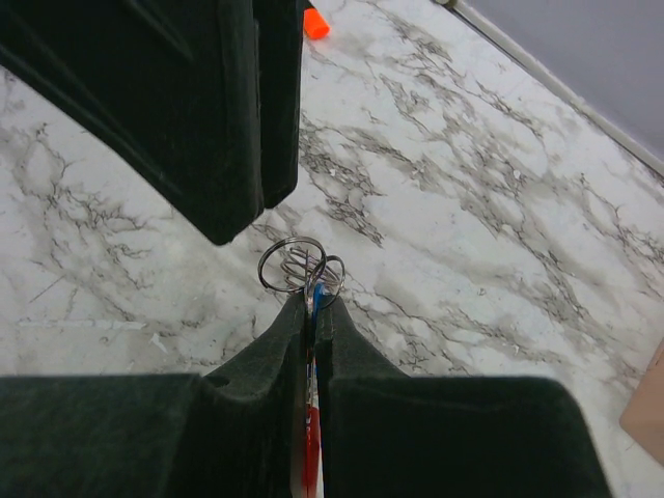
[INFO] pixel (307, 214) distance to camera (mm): 387
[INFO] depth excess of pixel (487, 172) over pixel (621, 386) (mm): 75
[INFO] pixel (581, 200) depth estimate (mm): 445
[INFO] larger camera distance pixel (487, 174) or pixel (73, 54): pixel (487, 174)
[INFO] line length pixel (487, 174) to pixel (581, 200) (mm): 110
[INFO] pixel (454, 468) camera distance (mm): 30
